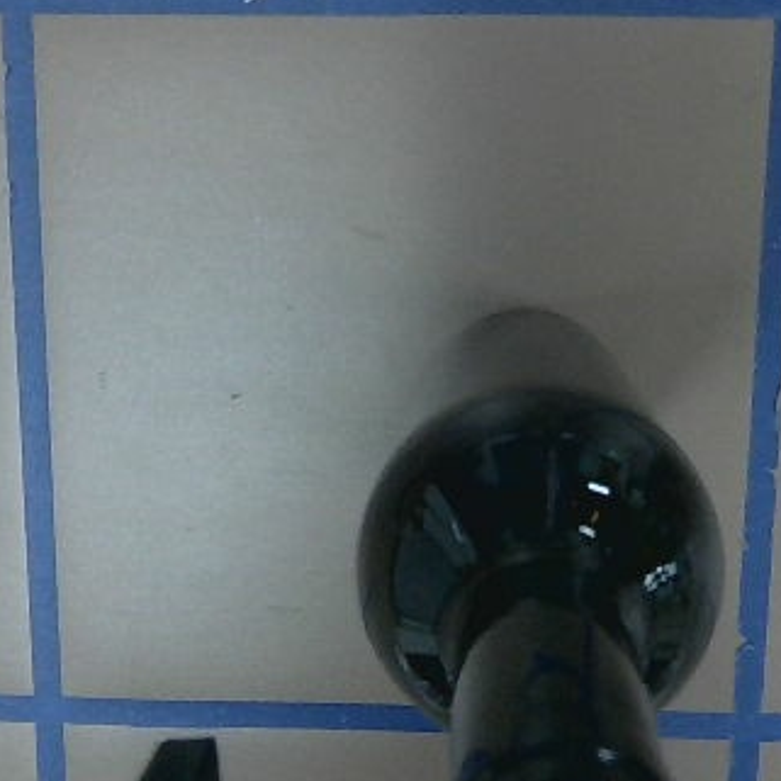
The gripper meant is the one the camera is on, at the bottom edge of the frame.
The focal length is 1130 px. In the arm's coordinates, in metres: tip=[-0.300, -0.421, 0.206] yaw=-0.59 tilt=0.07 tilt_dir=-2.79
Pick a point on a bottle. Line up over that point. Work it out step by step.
Bottle: pixel (541, 546)
Where the gripper would land: (531, 428)
Error right in the image ~ -0.001 m
Error up in the image ~ 0.019 m (measured in the arm's xy plane; from this camera angle, the point appears below the landing spot)
Image right, in the arm's axes = (cos(yaw), sin(yaw)) = (cos(-0.59), sin(-0.59)) = (0.831, -0.556)
Image up, in the arm's axes = (-sin(yaw), cos(yaw)) = (0.556, 0.831)
Move = error right * image right + error up * image up = -0.001 * (0.831, -0.556) + 0.019 * (0.556, 0.831) = (0.010, 0.016) m
Target = tip + move = (-0.300, -0.421) + (0.010, 0.016) = (-0.290, -0.405) m
Length of the move = sqrt(0.010**2 + 0.016**2) = 0.019 m
Lined up already (within 0.02 m)? 0.019 < 0.02, so yes
